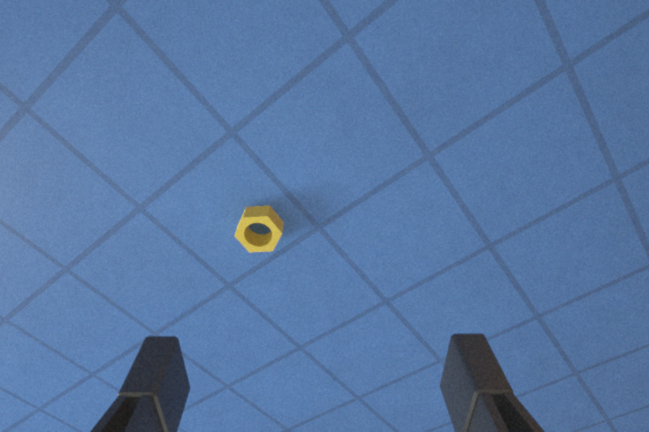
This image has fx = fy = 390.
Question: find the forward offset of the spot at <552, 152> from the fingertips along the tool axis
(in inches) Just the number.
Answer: 2.6

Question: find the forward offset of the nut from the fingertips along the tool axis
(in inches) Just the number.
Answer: 2.6

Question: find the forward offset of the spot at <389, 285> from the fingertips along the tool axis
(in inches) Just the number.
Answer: 2.7

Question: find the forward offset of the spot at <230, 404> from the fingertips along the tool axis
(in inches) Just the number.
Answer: 2.9

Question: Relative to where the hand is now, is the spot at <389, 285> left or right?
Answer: right

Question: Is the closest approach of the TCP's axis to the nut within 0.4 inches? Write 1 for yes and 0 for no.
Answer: 0

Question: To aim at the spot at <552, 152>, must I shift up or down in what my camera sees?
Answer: up

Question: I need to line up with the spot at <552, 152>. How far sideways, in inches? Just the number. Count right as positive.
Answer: +3.4

